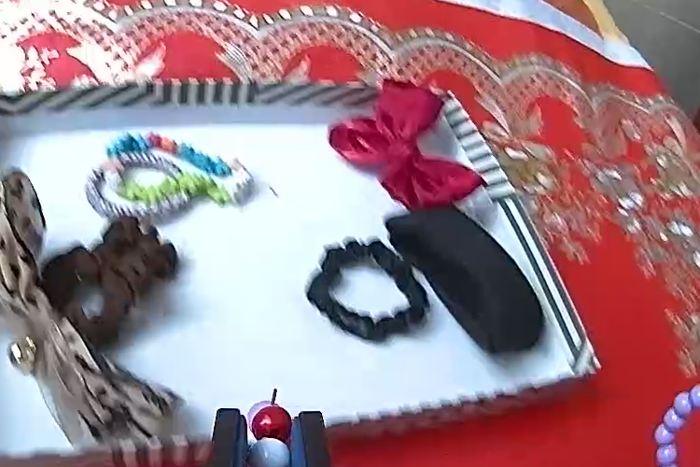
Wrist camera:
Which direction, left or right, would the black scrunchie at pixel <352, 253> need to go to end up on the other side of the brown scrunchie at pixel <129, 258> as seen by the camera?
left
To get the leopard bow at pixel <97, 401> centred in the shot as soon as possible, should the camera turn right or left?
left
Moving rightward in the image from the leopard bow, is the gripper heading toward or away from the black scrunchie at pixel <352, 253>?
toward
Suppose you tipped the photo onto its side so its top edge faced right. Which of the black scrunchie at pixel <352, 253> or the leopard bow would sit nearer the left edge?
the leopard bow
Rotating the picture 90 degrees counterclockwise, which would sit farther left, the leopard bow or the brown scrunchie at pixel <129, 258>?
the brown scrunchie
